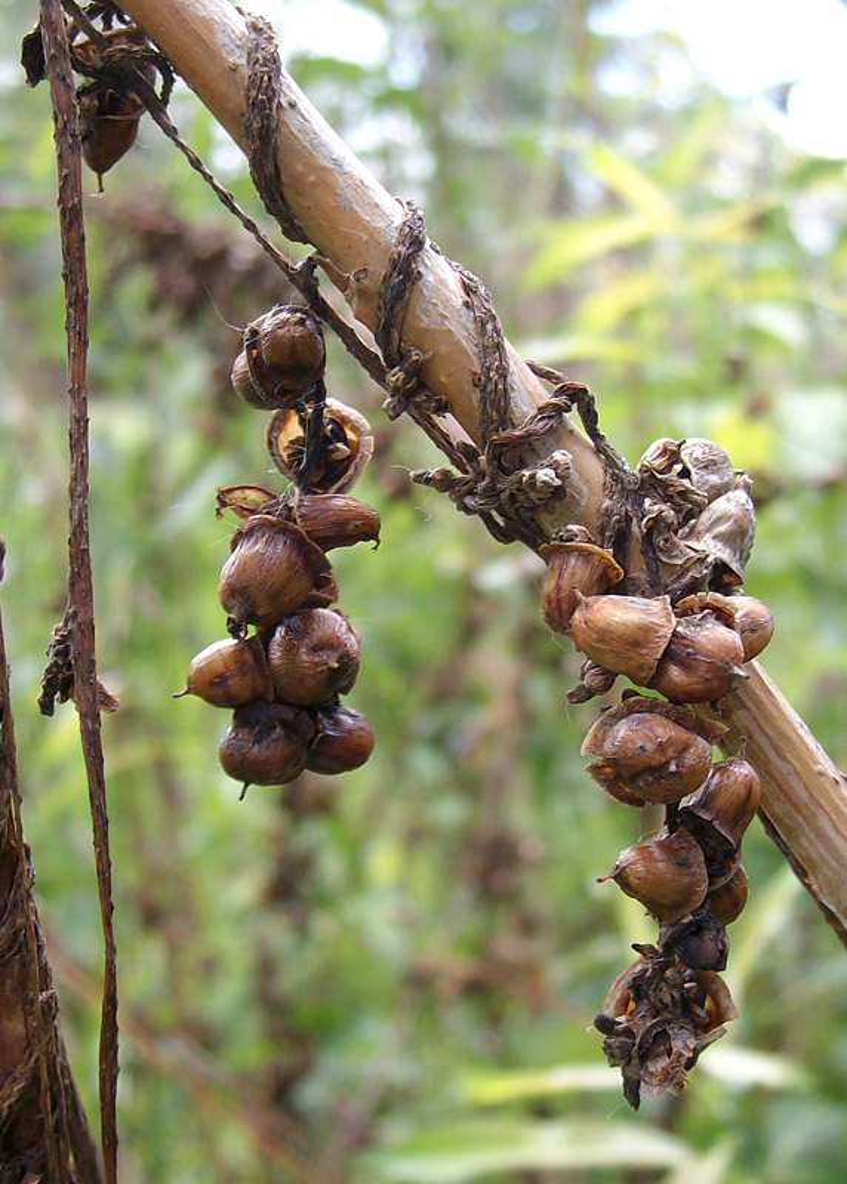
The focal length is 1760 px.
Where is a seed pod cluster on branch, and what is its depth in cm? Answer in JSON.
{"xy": [671, 742], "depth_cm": 10.0}
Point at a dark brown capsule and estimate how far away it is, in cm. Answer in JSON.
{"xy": [268, 573], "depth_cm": 10.6}
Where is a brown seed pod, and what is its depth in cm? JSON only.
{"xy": [650, 755], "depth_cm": 9.9}
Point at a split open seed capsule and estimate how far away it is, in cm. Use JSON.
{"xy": [280, 357], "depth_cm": 10.5}
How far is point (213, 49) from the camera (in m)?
0.103
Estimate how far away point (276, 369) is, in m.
0.105
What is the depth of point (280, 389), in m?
0.106
